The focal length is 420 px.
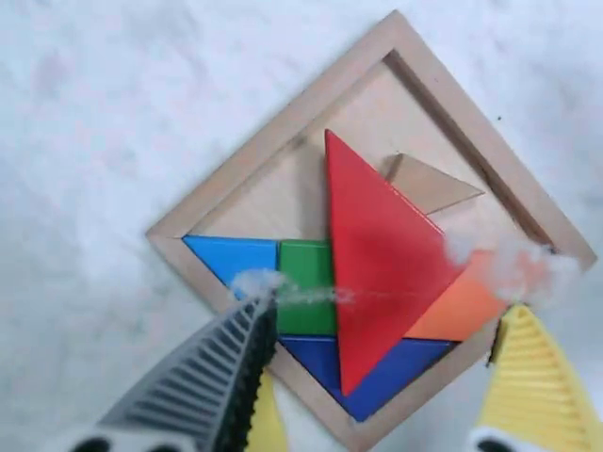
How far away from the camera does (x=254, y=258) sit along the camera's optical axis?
6.06 inches

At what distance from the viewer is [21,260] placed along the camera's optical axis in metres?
0.16

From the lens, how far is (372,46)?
14.8 cm

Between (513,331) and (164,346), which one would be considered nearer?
(513,331)

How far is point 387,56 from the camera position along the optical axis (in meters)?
0.15

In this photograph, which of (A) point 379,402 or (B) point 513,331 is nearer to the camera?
(B) point 513,331

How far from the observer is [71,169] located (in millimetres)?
157

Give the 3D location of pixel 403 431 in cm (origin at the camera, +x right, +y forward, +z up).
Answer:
(4.2, 17.5, -8.3)

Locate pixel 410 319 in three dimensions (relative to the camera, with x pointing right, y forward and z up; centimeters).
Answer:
(3.8, 15.0, -3.2)

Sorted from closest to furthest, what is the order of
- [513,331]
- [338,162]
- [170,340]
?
1. [513,331]
2. [338,162]
3. [170,340]

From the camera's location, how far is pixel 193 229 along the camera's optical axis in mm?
158

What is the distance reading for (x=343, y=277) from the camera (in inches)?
5.85

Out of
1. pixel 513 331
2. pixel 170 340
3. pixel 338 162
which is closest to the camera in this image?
pixel 513 331

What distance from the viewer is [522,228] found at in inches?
6.34

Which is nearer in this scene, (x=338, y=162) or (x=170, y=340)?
(x=338, y=162)

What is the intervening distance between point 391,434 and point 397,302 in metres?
0.06

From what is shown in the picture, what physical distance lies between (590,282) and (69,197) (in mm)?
202

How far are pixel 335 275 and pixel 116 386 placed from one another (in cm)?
9.9

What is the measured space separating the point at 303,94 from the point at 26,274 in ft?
0.41

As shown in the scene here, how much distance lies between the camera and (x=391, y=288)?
0.15 meters

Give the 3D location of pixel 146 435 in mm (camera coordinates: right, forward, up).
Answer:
(-27, 74, -36)

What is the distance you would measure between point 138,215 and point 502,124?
0.14 m

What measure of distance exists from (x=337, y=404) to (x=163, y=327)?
74 millimetres
